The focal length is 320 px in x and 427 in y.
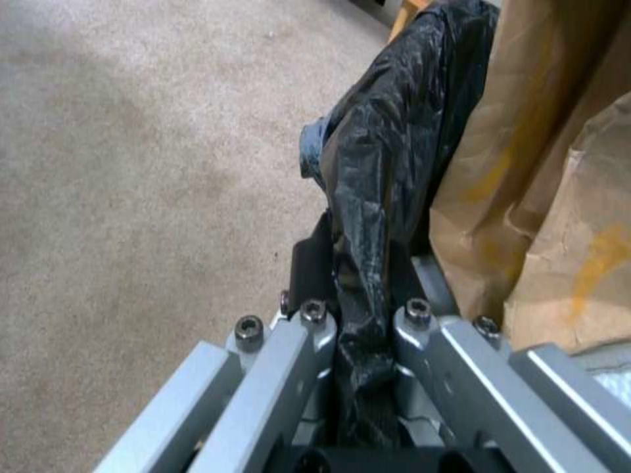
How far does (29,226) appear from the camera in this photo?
0.45 m

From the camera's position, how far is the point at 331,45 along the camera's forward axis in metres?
1.05

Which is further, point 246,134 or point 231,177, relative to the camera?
point 246,134

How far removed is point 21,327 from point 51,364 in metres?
0.06

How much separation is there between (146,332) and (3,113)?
1.330ft

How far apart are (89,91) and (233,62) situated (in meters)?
0.33

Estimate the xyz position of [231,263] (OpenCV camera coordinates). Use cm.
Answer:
(-13.5, 3.2, 51.7)

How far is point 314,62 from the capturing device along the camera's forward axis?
952 millimetres

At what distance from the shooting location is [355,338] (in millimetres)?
97

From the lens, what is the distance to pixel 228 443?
0.06 meters

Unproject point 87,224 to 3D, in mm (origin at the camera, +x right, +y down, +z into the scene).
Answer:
(-344, -14, 477)

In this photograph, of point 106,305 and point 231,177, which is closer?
point 106,305

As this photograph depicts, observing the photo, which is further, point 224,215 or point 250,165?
point 250,165

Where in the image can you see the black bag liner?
[388,164]

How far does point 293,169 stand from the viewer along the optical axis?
2.198 feet

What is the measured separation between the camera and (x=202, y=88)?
728 millimetres

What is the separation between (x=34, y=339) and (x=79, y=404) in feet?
0.29

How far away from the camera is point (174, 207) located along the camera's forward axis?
0.54 m
